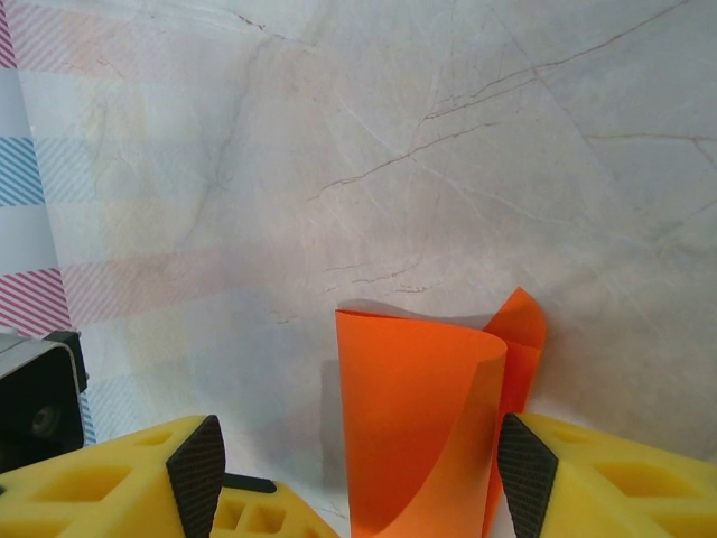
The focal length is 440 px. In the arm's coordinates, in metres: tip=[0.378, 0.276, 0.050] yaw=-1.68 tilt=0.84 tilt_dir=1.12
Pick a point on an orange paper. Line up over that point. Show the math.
Orange paper: pixel (424, 383)
Spot straight below the gripper: (456, 383)
Offset right in the picture ≈ -0.011 m
Offset up in the picture ≈ -0.003 m
Picture right, in the arm's axes = (cos(yaw), sin(yaw)) = (cos(-1.68), sin(-1.68)) = (-0.109, -0.994)
Picture up, in the arm's axes = (-sin(yaw), cos(yaw)) = (0.994, -0.109)
Move = offset right × picture right + offset up × picture up = -0.011 × (-0.109, -0.994) + (-0.003) × (0.994, -0.109) = (-0.002, 0.011) m
Target = tip + move = (0.378, 0.276) + (-0.002, 0.011) = (0.376, 0.287) m
Length of the move = √((-0.002)² + 0.011²) = 0.011 m
Lined up already (within 0.02 m)? 0.011 < 0.02, so yes
